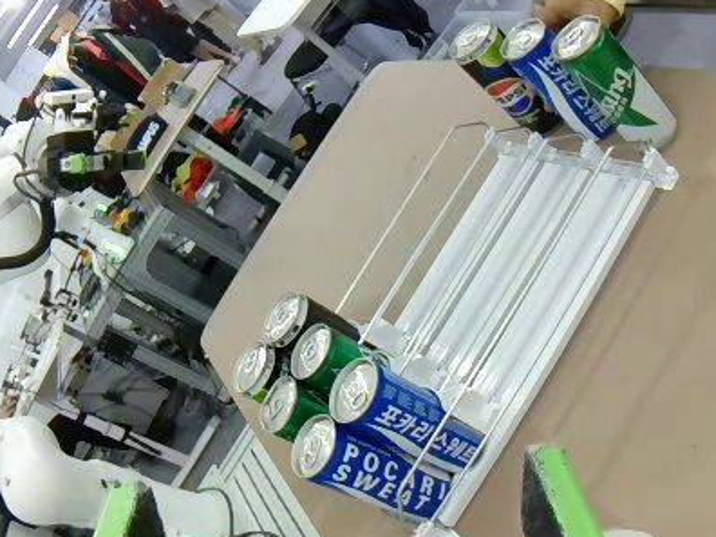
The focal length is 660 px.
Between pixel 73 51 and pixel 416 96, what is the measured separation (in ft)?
11.444

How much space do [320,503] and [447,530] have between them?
0.197 meters

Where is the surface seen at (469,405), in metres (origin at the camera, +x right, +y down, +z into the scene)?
(0.098, 0.121, 0.565)

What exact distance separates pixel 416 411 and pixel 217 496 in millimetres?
711

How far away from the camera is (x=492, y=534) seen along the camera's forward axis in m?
0.488

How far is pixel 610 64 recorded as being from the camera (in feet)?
1.647

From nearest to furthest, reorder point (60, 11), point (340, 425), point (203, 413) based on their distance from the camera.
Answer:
point (340, 425), point (203, 413), point (60, 11)

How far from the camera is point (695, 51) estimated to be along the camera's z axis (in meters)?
1.755

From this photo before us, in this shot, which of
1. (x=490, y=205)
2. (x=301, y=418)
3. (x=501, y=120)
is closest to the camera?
(x=301, y=418)

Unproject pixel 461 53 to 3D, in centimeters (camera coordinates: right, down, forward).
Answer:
(10.2, -21.7, 63.0)

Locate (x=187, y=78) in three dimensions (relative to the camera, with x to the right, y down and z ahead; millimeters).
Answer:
(-703, -782, 2564)

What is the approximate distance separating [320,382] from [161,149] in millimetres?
2058

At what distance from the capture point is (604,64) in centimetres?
50.2

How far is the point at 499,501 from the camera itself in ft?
1.637

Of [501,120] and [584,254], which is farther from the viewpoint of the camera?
[501,120]

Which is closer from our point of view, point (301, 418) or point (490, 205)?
point (301, 418)

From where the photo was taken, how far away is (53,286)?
3180mm

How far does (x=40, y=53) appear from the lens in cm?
479.4

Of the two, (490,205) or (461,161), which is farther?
(461,161)

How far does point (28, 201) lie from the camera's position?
89.7 centimetres

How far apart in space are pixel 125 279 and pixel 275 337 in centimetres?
220.5

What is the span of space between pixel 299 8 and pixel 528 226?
148.8cm

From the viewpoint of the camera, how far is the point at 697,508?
0.373 meters
